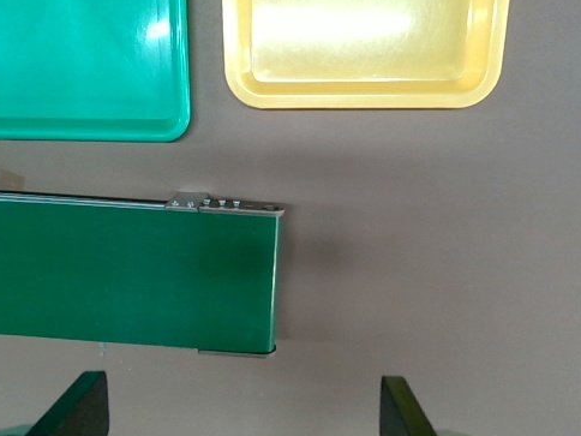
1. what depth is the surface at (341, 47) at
46.5 cm
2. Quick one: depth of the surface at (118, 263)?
46.1 cm
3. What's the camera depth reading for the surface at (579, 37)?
46.0 cm
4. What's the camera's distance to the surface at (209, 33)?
46.5 cm
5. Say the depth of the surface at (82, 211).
44.6 cm
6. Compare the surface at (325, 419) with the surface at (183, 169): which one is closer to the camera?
the surface at (183, 169)
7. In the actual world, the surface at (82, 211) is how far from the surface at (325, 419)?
39.0 cm
